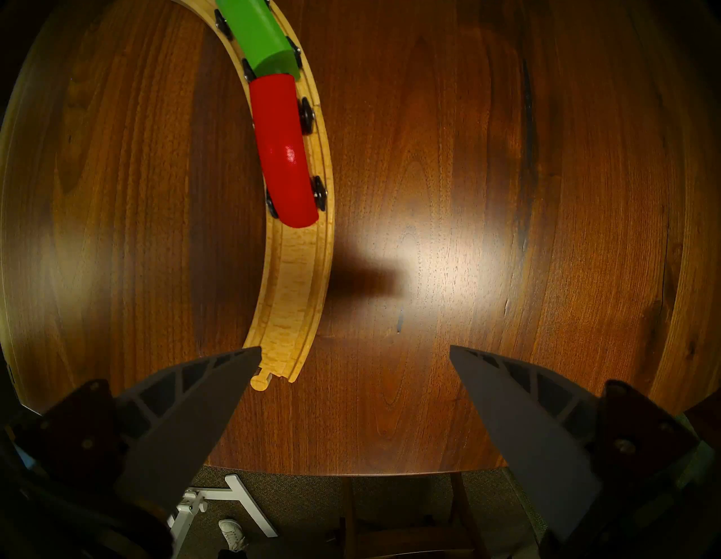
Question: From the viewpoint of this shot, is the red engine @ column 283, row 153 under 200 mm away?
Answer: yes

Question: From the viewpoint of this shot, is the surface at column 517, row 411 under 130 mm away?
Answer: yes

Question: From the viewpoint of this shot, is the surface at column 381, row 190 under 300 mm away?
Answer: yes

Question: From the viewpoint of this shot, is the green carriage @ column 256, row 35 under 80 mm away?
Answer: no

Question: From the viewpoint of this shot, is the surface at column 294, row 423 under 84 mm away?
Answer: no

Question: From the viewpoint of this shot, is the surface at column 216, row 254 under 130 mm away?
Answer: no

